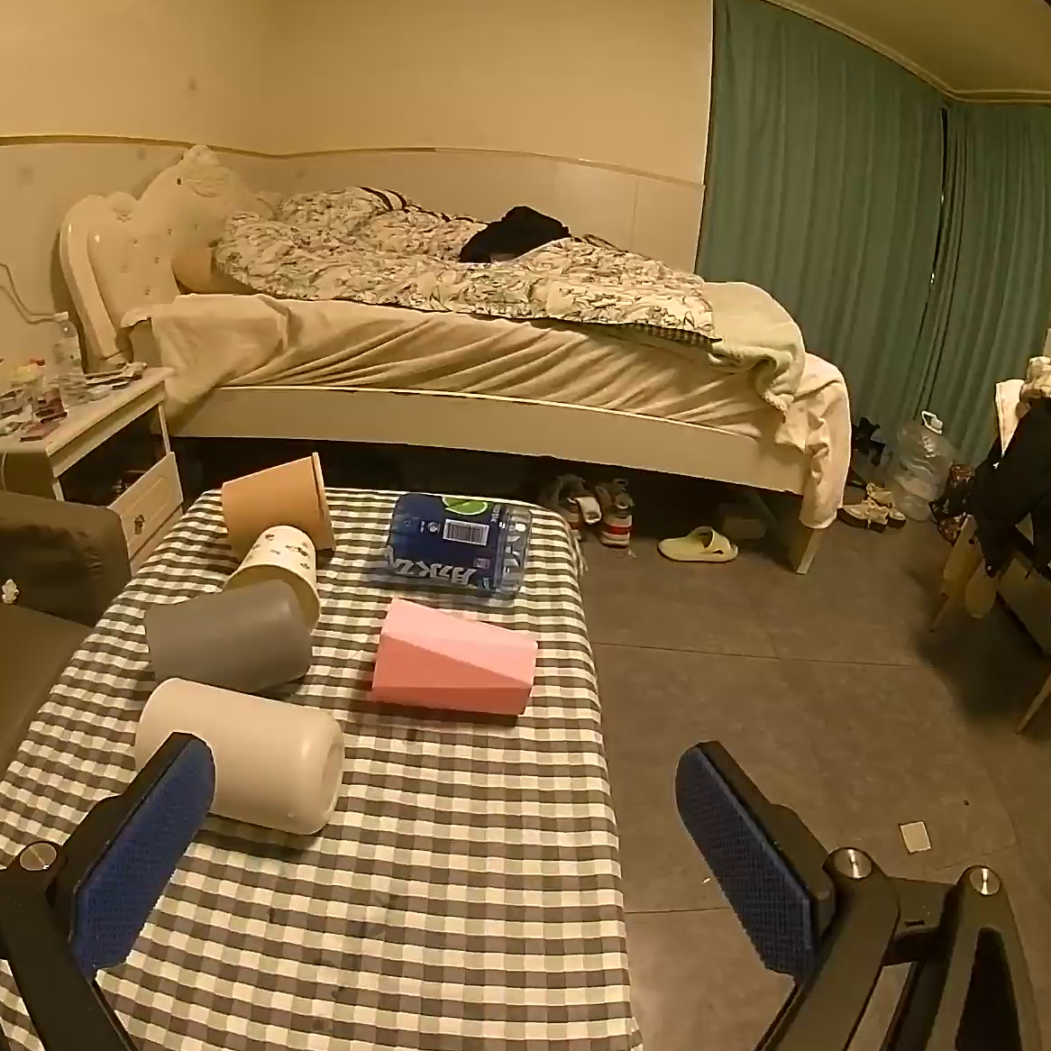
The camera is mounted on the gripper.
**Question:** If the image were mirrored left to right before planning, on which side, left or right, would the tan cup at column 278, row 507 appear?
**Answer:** right

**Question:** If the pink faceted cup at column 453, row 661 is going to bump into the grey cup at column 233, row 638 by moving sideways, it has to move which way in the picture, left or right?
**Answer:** left

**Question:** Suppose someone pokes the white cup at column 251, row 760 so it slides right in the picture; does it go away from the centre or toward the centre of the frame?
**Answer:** toward the centre

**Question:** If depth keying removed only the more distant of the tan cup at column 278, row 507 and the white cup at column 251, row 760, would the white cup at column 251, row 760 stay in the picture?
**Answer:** yes

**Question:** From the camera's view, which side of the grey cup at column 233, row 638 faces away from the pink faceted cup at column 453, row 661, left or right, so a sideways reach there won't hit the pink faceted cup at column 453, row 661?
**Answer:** left

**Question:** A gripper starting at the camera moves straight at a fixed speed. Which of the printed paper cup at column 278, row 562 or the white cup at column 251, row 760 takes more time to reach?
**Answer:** the printed paper cup

